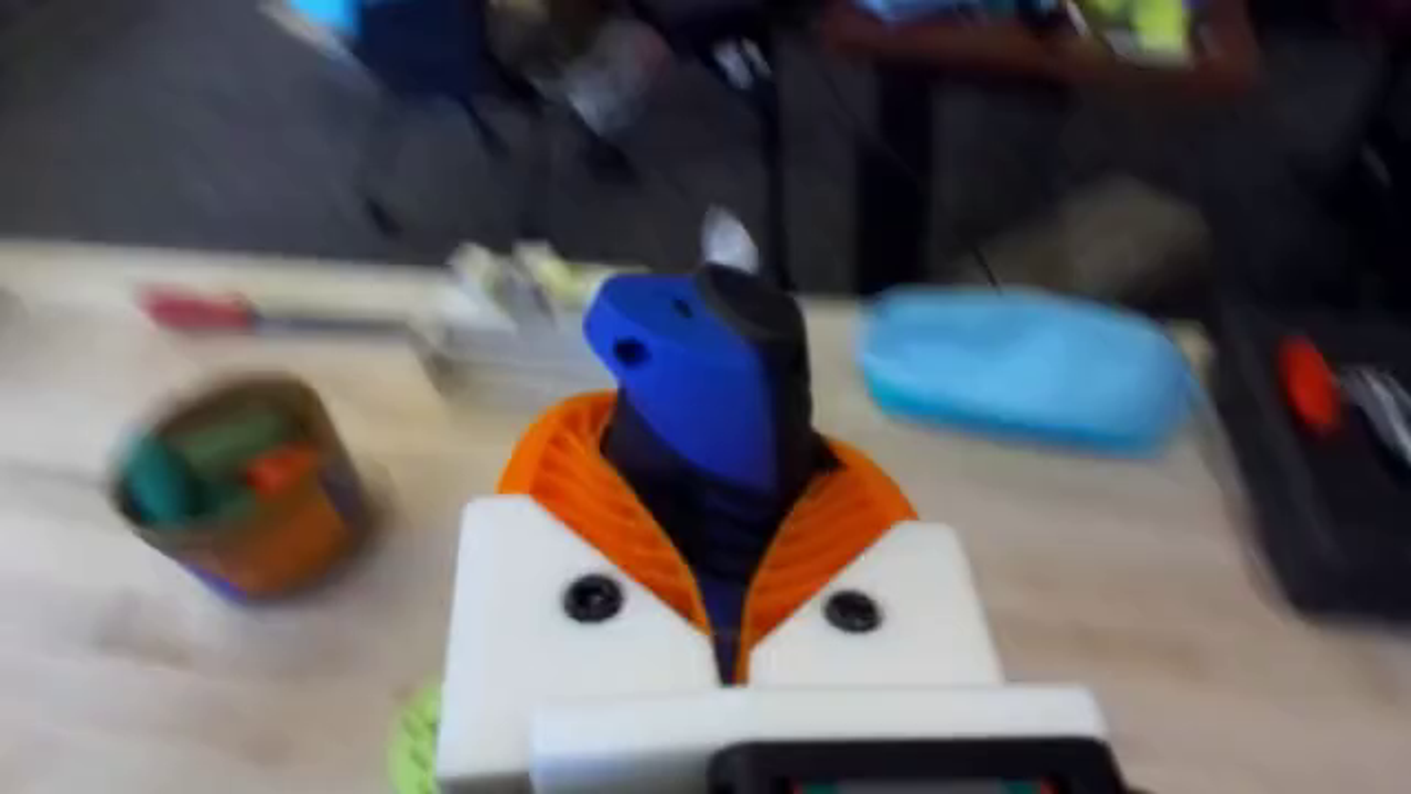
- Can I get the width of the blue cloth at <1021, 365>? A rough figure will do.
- 11cm.
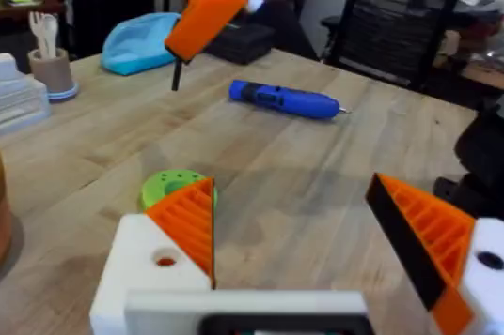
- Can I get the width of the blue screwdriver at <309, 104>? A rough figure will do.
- 4cm.
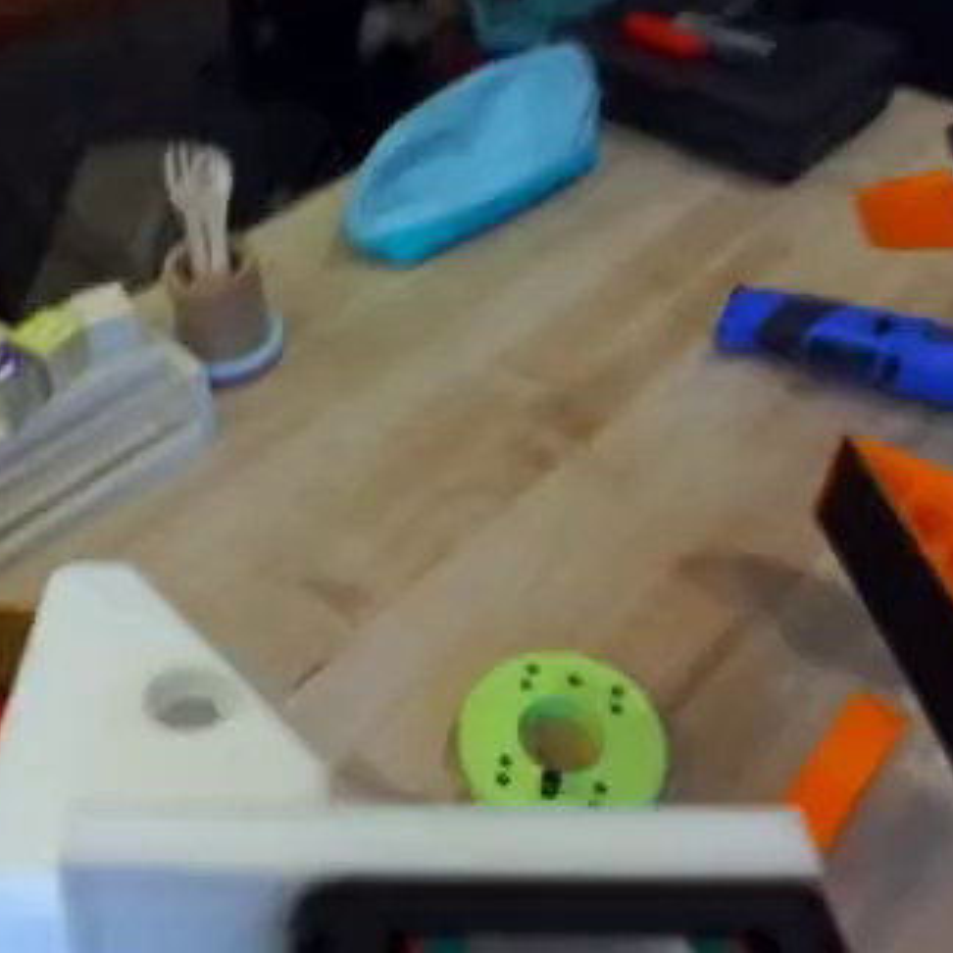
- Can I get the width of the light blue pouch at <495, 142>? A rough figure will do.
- 10cm.
